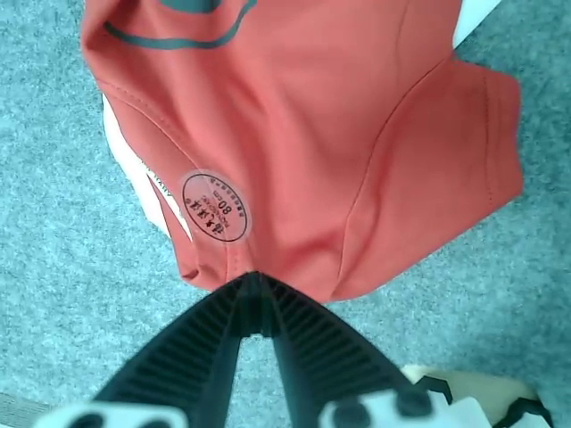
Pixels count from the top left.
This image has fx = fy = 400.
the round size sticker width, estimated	2.2 centimetres
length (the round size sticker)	3.4 centimetres
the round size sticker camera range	17.3 centimetres
